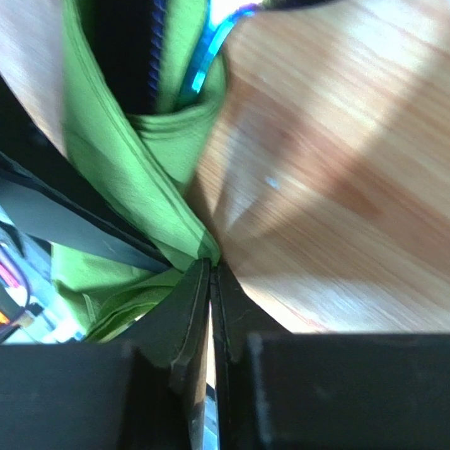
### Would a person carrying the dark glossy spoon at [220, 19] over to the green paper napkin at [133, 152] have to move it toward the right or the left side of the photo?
left

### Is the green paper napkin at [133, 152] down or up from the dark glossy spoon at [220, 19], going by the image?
down

